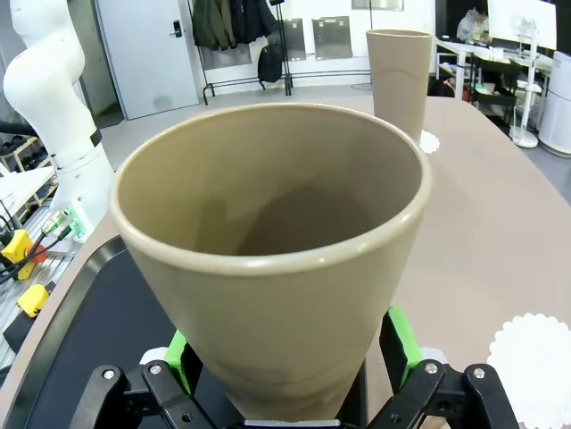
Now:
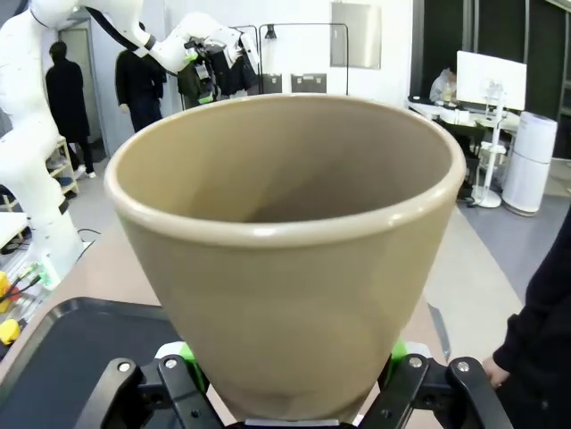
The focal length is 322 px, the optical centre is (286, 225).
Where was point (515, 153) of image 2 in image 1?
[550, 92]
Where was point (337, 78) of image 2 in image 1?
[360, 21]
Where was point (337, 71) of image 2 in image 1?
[360, 13]
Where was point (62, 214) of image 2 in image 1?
[94, 146]
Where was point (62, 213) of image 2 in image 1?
[95, 144]
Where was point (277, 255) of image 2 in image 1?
moved
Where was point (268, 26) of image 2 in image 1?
out of view
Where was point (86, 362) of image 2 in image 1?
[159, 320]
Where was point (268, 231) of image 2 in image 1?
moved
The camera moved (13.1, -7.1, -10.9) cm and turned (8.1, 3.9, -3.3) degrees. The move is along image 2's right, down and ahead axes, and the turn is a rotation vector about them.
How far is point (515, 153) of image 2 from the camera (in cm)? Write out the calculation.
In image 1: (550, 92)
Lens distortion: too large to triangulate
Depth by eye ≈ 218.8 cm
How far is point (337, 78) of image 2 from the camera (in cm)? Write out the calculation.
In image 1: (360, 21)
Lens distortion: too large to triangulate
Depth by eye ≈ 351.3 cm
